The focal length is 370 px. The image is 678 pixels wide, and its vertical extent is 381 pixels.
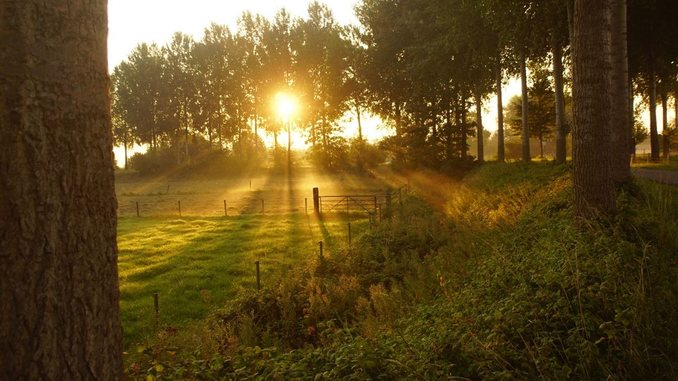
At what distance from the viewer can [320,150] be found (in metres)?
48.7

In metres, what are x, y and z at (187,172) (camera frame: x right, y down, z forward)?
(-21.67, -2.51, 52.78)

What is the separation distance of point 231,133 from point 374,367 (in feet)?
184

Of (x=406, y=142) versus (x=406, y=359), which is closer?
(x=406, y=359)

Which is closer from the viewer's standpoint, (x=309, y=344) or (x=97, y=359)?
(x=97, y=359)

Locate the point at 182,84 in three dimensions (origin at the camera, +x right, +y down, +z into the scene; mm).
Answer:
(-23469, -15907, 55375)

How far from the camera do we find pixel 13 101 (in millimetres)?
1851

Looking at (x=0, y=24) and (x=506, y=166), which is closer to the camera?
(x=0, y=24)

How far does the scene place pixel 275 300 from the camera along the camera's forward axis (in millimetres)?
7383

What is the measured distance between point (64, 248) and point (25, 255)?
0.16 metres

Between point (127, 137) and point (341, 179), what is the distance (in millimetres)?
40815

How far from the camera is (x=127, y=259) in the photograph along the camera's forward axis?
12.7 meters

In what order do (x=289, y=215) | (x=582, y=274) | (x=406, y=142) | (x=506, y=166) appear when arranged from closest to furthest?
(x=582, y=274)
(x=506, y=166)
(x=289, y=215)
(x=406, y=142)

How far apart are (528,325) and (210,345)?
3932mm

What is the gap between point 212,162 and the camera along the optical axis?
53.9 meters

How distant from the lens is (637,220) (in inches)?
219

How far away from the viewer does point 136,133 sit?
58938 mm

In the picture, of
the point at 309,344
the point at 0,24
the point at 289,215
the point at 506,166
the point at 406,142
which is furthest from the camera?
the point at 406,142

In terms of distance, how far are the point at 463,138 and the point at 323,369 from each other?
2684 centimetres

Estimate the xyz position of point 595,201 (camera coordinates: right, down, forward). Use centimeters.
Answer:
(409, 17, 589)

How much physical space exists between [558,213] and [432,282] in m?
2.82

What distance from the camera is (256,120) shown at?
54.9m

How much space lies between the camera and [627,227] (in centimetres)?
546
